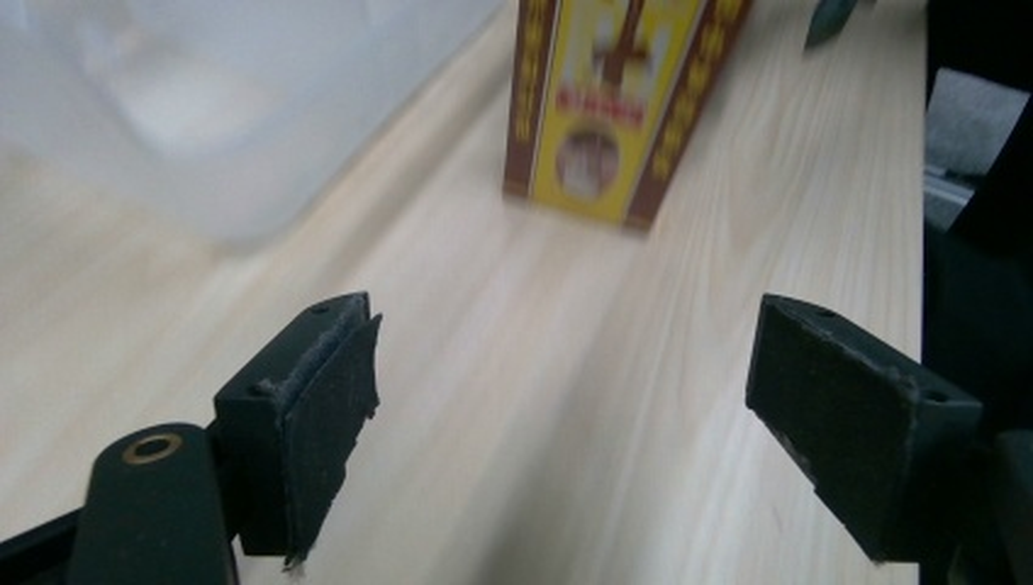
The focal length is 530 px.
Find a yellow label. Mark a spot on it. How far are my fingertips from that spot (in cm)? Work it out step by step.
Where the fingertips would meet: at (561, 328), depth: about 11.4 cm
Yellow label: at (622, 37), depth: about 14.9 cm
Forward = object depth - fingertip depth = 14.9 - 11.4 = 3.5 cm
Right of the fingertips: about 2.0 cm
Down from the fingertips: about -8.0 cm
Distance = sqrt(forward^2 + right^2 + down^2) = sqrt(3.5^2 + 2.0^2 + (-8.0)^2) = 9.0 cm
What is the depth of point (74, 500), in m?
0.137
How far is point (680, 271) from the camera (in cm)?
19.8
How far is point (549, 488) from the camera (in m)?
0.151
